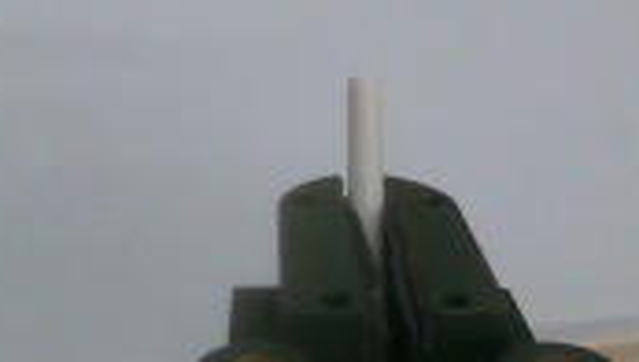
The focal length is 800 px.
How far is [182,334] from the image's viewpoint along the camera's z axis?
7.62 inches

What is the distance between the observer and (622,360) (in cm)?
24.7

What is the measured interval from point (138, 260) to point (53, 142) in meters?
0.04

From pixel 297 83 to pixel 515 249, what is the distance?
0.09 metres

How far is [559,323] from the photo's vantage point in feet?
0.83

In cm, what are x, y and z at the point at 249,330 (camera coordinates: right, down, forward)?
(-0.7, 1.5, 8.0)

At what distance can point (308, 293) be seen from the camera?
76 millimetres

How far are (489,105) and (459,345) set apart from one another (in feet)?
0.79

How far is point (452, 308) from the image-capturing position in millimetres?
76

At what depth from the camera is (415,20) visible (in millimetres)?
313

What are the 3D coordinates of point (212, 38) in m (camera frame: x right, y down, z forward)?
(-0.035, -0.045, 0.256)

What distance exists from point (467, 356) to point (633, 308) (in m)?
0.22

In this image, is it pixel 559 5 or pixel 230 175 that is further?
pixel 559 5

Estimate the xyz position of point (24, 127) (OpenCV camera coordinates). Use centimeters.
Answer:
(-7.7, -1.4, 20.7)

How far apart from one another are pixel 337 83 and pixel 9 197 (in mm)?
120

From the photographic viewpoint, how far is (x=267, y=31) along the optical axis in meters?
0.27

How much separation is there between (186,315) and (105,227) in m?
0.03

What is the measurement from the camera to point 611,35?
0.38 meters

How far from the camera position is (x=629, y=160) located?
32.4 centimetres

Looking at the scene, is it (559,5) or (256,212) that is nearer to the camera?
(256,212)
